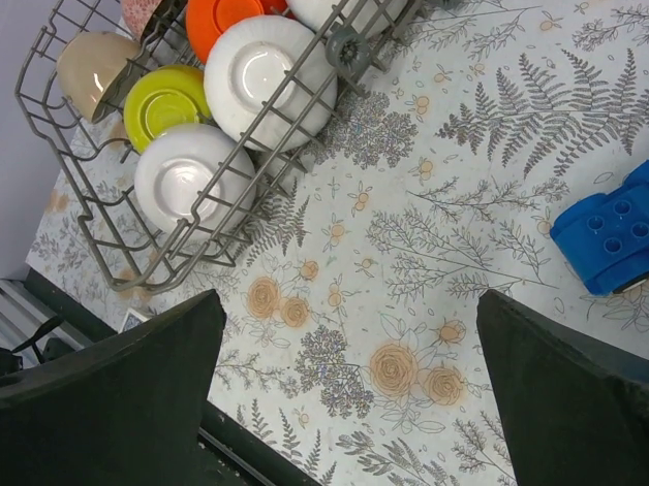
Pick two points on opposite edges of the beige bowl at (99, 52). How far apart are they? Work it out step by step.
Physical size: about 9.8 cm
Edges: (68, 98), (127, 39)
Apparent size = sqrt((127 - 68)^2 + (98 - 39)^2) = 83 px
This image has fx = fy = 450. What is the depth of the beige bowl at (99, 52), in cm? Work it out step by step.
Distance from the camera = focal length * physical size / apparent size = 450 * 9.8 / 83 = 53.1 cm
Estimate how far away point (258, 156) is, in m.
0.46
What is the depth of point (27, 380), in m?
0.08
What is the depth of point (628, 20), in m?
0.31
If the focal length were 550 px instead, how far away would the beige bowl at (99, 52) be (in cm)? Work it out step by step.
Distance from the camera = focal length * physical size / apparent size = 550 * 9.8 / 83 = 64.9 cm
